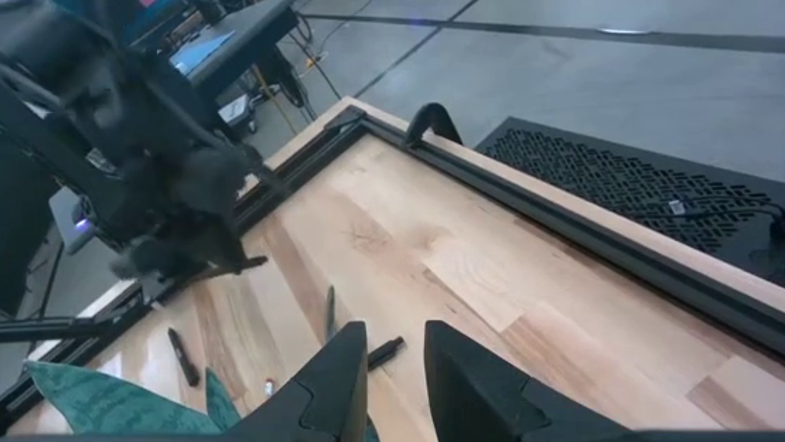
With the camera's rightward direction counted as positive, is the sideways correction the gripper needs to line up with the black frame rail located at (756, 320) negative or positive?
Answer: positive
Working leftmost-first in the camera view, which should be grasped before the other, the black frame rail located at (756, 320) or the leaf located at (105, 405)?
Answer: the leaf
